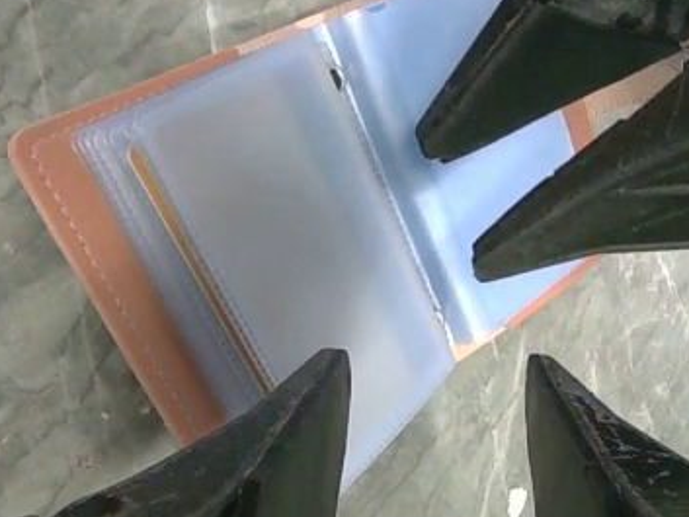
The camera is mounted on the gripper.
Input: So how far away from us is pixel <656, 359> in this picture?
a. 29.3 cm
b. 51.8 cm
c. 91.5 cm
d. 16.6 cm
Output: a.
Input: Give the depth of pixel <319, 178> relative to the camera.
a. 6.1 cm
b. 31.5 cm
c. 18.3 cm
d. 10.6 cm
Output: c.
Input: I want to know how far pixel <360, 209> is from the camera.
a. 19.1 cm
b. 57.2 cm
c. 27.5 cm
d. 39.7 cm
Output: a.
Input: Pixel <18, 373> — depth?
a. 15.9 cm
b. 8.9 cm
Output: a.
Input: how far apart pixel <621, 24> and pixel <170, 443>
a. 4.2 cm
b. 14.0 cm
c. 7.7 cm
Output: b.
